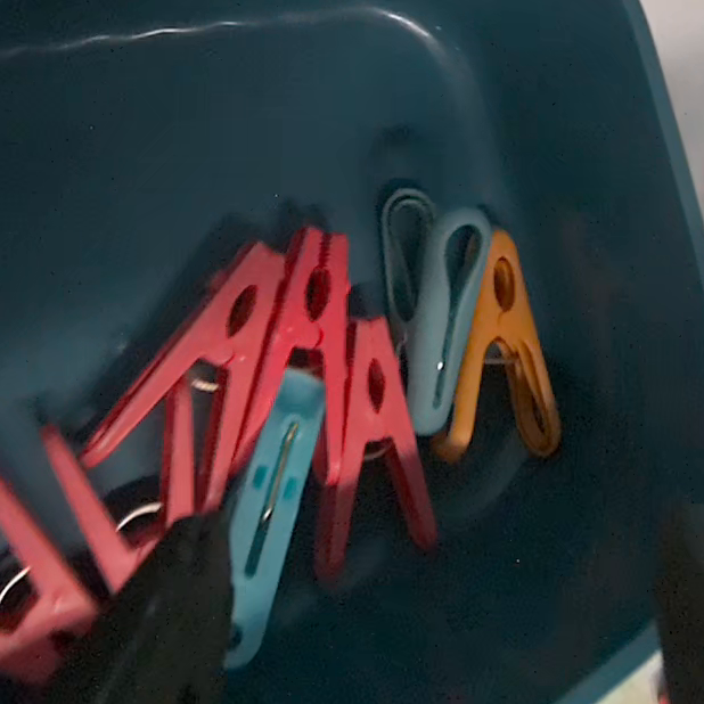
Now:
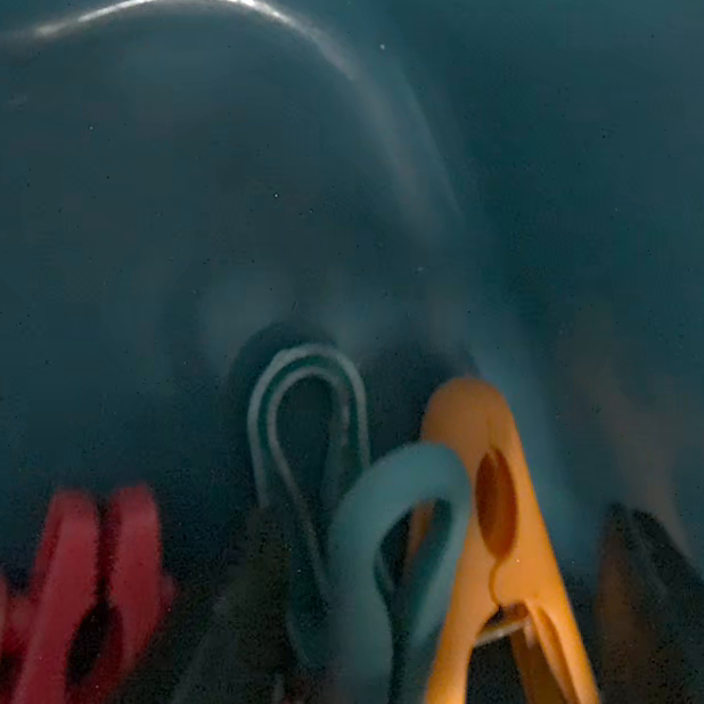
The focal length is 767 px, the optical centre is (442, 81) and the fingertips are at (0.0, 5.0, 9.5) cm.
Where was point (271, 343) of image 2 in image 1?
[394, 184]
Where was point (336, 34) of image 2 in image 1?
[441, 41]
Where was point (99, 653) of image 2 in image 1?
[307, 284]
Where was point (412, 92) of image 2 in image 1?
[475, 78]
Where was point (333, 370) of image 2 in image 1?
[422, 203]
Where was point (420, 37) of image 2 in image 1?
[481, 49]
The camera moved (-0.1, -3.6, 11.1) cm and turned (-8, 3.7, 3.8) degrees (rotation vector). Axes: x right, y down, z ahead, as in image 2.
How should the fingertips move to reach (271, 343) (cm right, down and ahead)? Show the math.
In image 1: (394, 184)
Lens distortion: small
Without the rotation = (394, 184) rotated by (8, -3.7, -3.8) degrees = (348, 81)
Shift in y = 81 - 343 = -262 px
Pixels from centre = 81 - 81 = 0 px
Depth = (focal length · move down - pixels from centre · move ahead) / shift = (767 · (-3.6) - 0 · 11.1) / (-262) = (-2761.2 - 0) / (-262) = -2761.2 / (-262) = 10.5 cm
Right of the camera ≈ -2.3 cm
Down from the camera ≈ 3.3 cm
From the fingertips = (right, down, depth) - fingertips = (-2.3, 3.3, 10.5) - (0.0, 5.0, 9.5) = (-2.3, -1.7, 1.0) cm
Would closing now pinch that exact spot? no
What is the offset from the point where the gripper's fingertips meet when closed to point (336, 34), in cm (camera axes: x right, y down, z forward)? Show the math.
In image 1: (441, 41)
Lens distortion: small
Without the rotation = (441, 41) rotated by (8, -3.7, -3.8) degrees = (385, -66)
Shift in y = -66 - 34 = -100 px
Pixels from centre = -66 - 81 = -147 px
Depth = (focal length · move down - pixels from centre · move ahead) / shift = (767 · (-3.6) - (-147) · 11.1) / (-100) = (-2761.2 - (-1631.7)) / (-100) = -1129.5 / (-100) = 11.3 cm
Right of the camera = (x - centre x) · depth / focal length = (336 - 442) · 11.3 / 767 = -1.6 cm
Down from the camera = (y - centre y) · depth / focal length = (34 - 81) · 11.3 / 767 = -0.7 cm
From the fingertips = (right, down, depth) - fingertips = (-1.6, -0.7, 11.3) - (0.0, 5.0, 9.5) = (-1.6, -5.7, 1.8) cm
Would closing now pinch that exact spot? no
